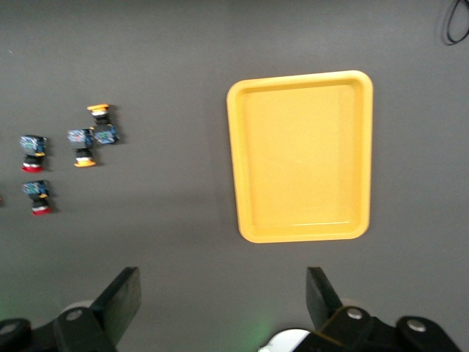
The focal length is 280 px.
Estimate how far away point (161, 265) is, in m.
0.674
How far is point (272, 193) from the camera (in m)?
0.602
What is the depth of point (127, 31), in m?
0.543
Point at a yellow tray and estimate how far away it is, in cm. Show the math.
Location: (301, 158)
Edges: (298, 76), (306, 240)
Span in pixels = √((306 − 298)² + (240 − 76)²) = 164 px
Real span ≈ 33.0 cm
Distance = focal length × real span / span in pixels = 280 × 33.0 / 164 = 56.3 cm
